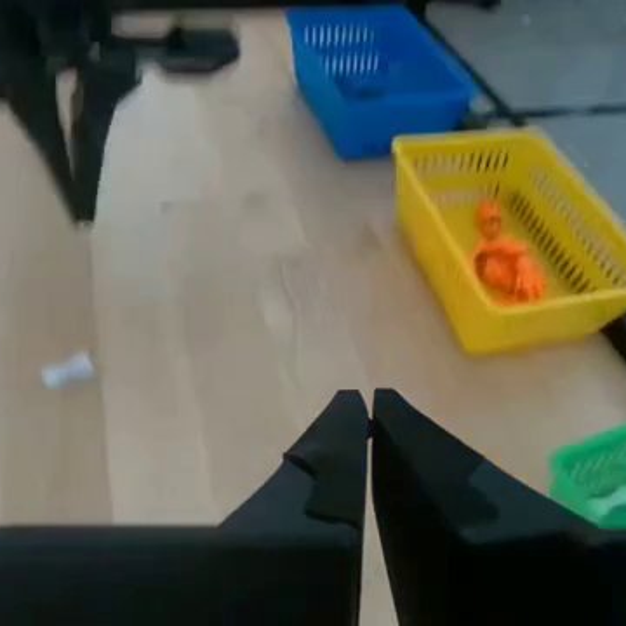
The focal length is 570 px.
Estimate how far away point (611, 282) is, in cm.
34.1
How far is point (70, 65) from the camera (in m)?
0.275
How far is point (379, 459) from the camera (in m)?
0.088
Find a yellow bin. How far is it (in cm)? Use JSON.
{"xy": [463, 167], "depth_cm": 39.7}
